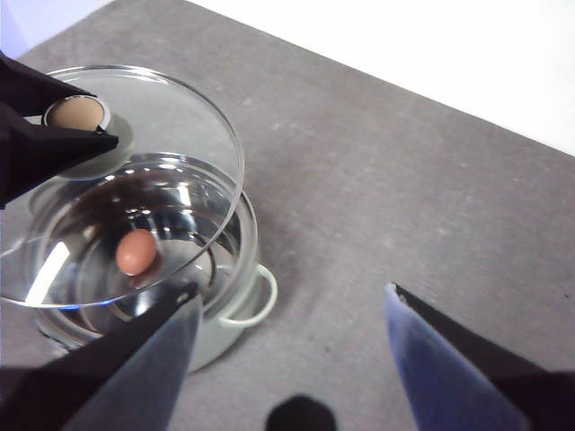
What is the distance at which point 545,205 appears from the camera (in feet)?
2.111

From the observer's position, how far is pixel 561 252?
59.7cm

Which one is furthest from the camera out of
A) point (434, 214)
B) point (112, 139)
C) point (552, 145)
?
point (552, 145)

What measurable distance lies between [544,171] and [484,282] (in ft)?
0.838

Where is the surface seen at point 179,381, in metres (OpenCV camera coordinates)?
(-0.031, 0.045, 0.108)

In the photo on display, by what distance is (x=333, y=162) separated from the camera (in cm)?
67.0

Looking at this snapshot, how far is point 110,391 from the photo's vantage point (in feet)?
0.248

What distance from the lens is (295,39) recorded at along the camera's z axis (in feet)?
2.753

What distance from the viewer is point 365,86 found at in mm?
780

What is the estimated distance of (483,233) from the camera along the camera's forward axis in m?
0.608

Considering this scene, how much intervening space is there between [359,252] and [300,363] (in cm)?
17.6

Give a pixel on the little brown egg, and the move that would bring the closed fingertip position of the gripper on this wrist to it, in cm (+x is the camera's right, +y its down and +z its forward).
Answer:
[137, 252], offset (-17.8, 1.8, 32.9)

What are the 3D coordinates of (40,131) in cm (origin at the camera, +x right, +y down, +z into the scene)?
(-14.4, -4.7, 23.2)

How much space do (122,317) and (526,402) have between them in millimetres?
474

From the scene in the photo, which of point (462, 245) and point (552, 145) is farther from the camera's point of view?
point (552, 145)

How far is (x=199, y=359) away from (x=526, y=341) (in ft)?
1.341

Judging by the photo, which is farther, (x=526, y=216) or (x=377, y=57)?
(x=377, y=57)

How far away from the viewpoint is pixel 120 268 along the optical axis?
0.475m
